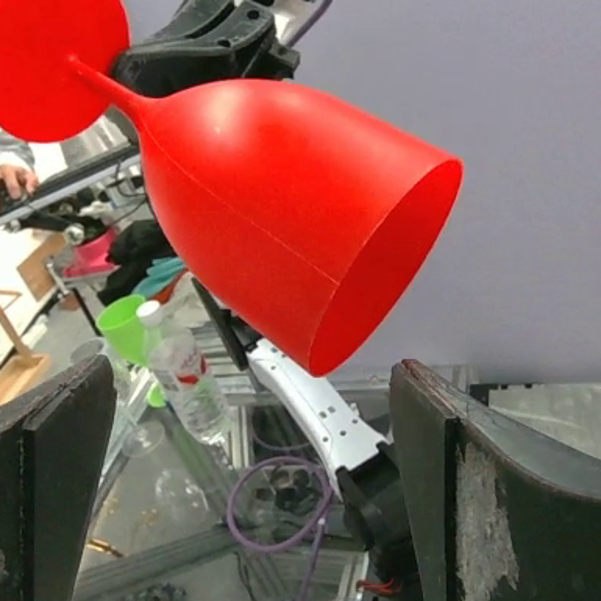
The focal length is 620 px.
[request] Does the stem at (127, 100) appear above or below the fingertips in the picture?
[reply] above
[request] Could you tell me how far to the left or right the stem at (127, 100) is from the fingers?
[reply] 5.2 cm to the left
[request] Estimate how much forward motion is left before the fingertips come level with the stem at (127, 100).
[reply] about 11.7 cm
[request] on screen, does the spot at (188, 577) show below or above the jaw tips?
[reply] below
